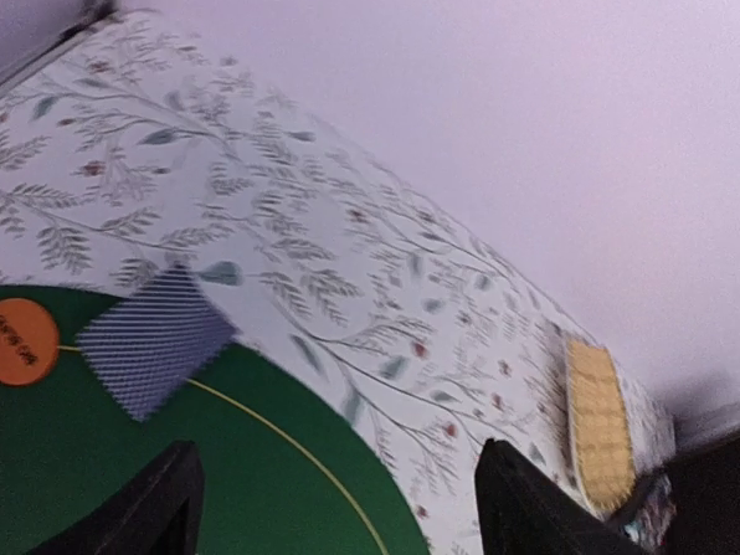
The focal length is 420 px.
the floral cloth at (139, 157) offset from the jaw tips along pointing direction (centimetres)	22.1
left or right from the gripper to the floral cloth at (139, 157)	left
